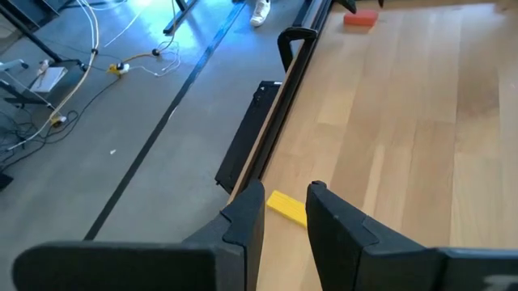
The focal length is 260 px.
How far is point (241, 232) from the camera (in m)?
0.064
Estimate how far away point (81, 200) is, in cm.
162.5
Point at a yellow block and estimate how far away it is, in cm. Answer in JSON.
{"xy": [285, 207], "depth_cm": 35.1}
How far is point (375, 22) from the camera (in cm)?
52.4
